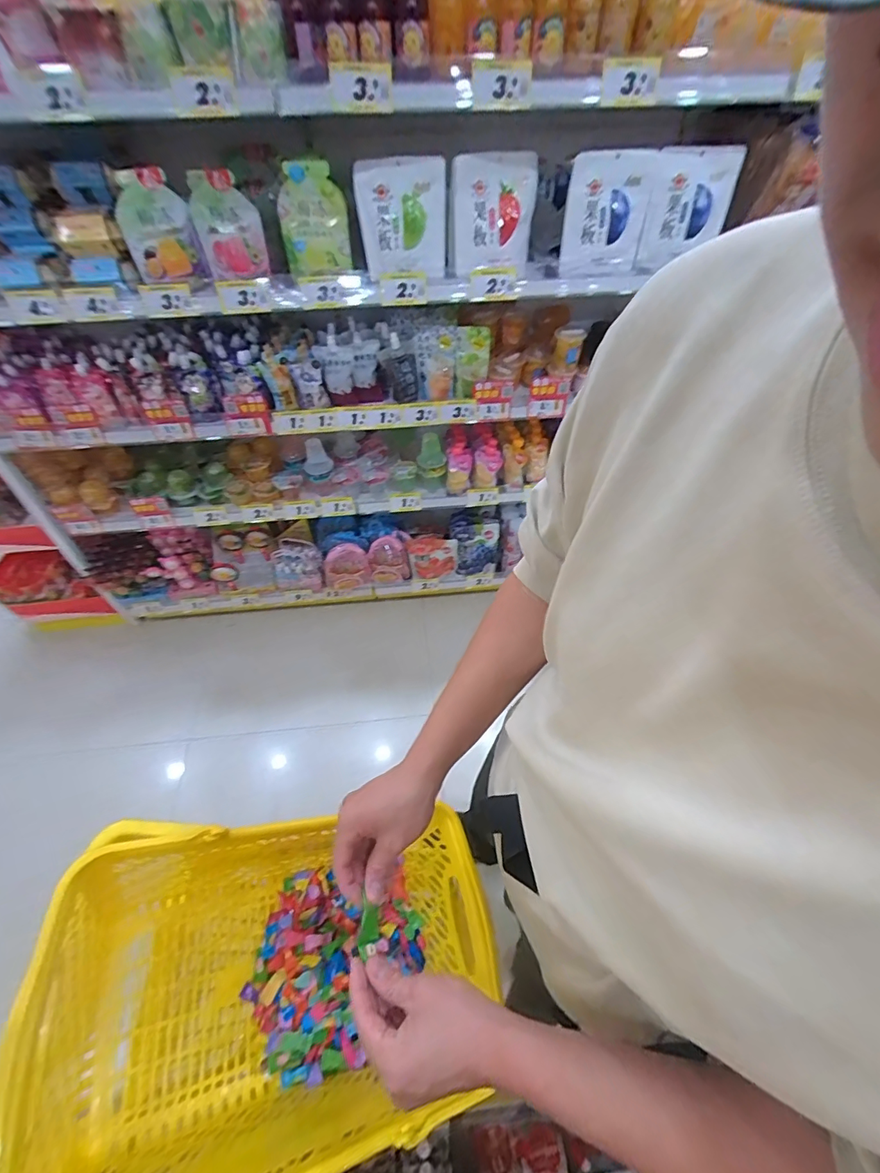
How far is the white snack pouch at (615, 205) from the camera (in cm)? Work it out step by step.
Endpoints: (617, 149), (598, 274)
True size ≈ 26.8 cm
Size in pixels = √((617 − 598)² + (274 − 149)²) = 126 px
Focal length ≈ 460 px
Depth = focal length × true size / size in pixels = 460 × 26.8 / 126 = 97.8 cm
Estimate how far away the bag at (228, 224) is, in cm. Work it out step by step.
Endpoints: (215, 169), (241, 280)
True size ≈ 23.0 cm
Size in pixels = √((241 − 215)² + (280 − 169)²) = 114 px
Depth = focal length × true size / size in pixels = 460 × 23.0 / 114 = 92.8 cm
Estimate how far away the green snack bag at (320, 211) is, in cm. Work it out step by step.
Endpoints: (306, 158), (320, 277)
True size ≈ 24.5 cm
Size in pixels = √((320 − 306)² + (277 − 158)²) = 120 px
Depth = focal length × true size / size in pixels = 460 × 24.5 / 120 = 93.9 cm
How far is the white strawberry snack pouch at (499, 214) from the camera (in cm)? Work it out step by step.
Endpoints: (493, 151), (493, 269)
True size ≈ 24.8 cm
Size in pixels = 269 − 151 = 118 px
Depth = focal length × true size / size in pixels = 460 × 24.8 / 118 = 96.7 cm
